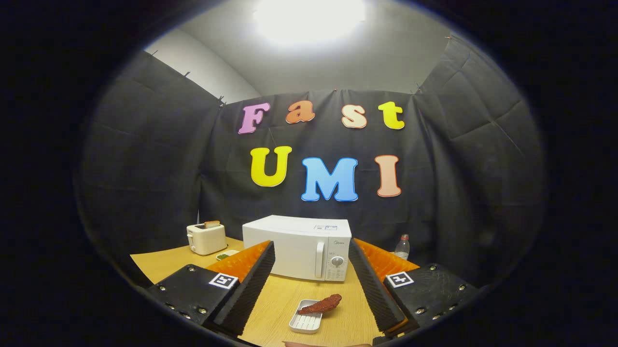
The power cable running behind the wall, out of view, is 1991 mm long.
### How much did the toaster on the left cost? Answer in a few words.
Can't tell from the photo.

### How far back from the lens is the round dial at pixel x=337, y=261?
roughly 45.7cm

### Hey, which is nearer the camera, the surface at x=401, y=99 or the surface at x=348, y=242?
the surface at x=348, y=242

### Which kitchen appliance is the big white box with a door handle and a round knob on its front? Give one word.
Microwave

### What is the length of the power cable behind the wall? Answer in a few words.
1991 mm

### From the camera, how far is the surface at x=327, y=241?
roughly 47.2cm

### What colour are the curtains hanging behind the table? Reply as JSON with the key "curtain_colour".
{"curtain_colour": "black"}

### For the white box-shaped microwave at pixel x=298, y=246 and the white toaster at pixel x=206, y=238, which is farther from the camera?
the white toaster

